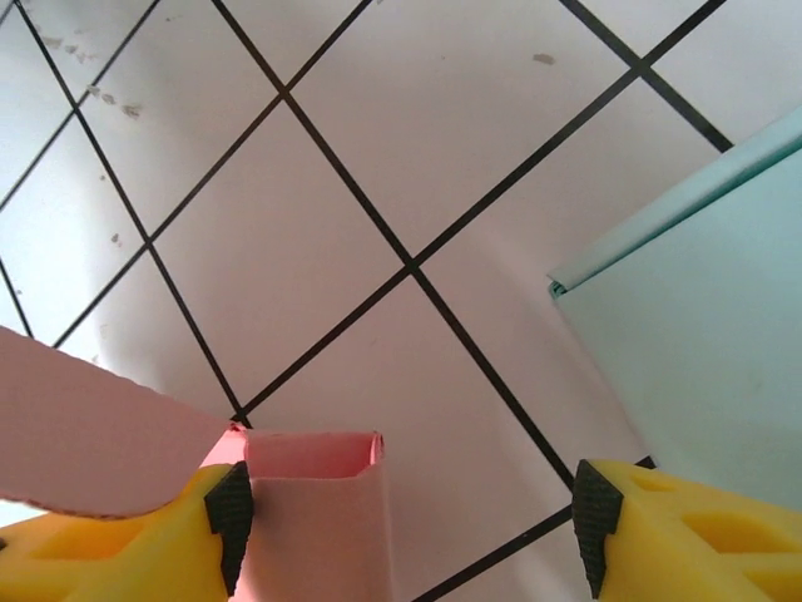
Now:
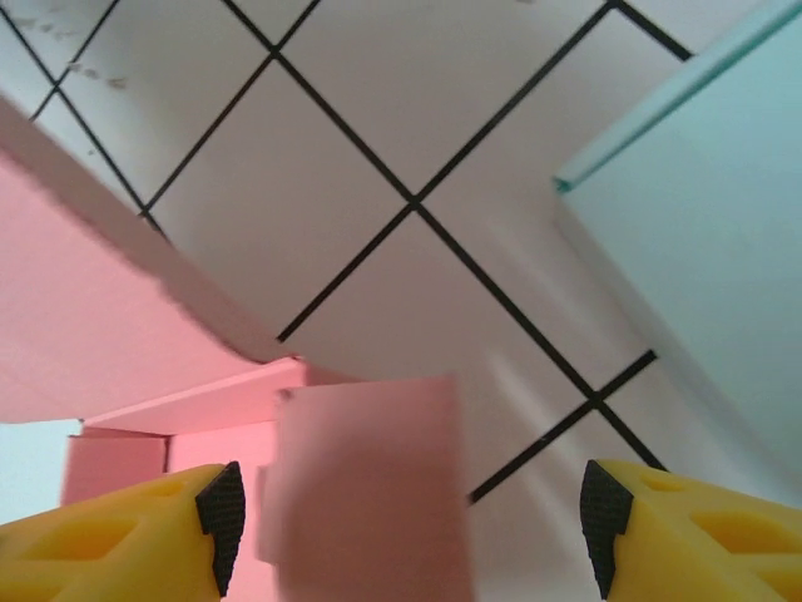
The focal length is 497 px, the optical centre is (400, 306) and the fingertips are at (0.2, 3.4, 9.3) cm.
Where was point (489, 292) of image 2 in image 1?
[481, 371]
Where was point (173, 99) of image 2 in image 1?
[183, 131]
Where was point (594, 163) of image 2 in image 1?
[591, 269]
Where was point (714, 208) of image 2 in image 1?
[721, 336]
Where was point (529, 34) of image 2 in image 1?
[549, 95]
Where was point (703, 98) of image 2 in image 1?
[720, 209]
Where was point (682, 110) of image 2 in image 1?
[693, 221]
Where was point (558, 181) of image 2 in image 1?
[552, 280]
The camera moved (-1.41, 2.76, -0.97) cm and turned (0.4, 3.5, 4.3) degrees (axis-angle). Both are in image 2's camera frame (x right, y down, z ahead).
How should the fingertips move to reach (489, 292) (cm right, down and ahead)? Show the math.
In image 1: (481, 371)
Lens distortion: small
Without the rotation = (481, 371) rotated by (-0.4, -3.5, -4.3) degrees = (455, 369)
Parallax in y = 369 − 292 = 77 px
Pixels from centre = 369 − 306 = 63 px
Depth = (focal length × move down − pixels from centre × move ahead) / parallax = (497 × 2.76 − 63 × (-0.97)) / 77 = (1371.72 − (-61.11)) / 77 = 1432.83 / 77 = 18.6 cm
Right of the camera = (x − centre x) × depth / focal length = (489 − 400) × 18.6 / 497 = 3.3 cm
Down from the camera = (y − centre y) × depth / focal length = (292 − 306) × 18.6 / 497 = -0.5 cm
Offset = (right, down, depth) − fingertips = (3.3, -0.5, 18.6) − (0.2, 3.4, 9.3) = (3.1, -3.9, 9.3) cm
Between the fingers? no
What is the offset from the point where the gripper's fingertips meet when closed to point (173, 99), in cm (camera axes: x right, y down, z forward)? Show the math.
In image 1: (183, 131)
Lens distortion: small
Without the rotation = (183, 131) rotated by (-0.4, -3.5, -4.3) degrees = (133, 148)
Parallax in y = 148 − 99 = 49 px
Pixels from centre = 148 − 306 = -158 px
Depth = (focal length × move down − pixels from centre × move ahead) / parallax = (497 × 2.76 − (-158) × (-0.97)) / 49 = (1371.72 − 153.26) / 49 = 1218.46 / 49 = 24.9 cm
Right of the camera ≈ -11.5 cm
Down from the camera ≈ -10.5 cm
Offset = (right, down, depth) − fingertips = (-11.5, -10.5, 24.9) − (0.2, 3.4, 9.3) = (-11.7, -13.9, 15.6) cm
Between the fingers? no
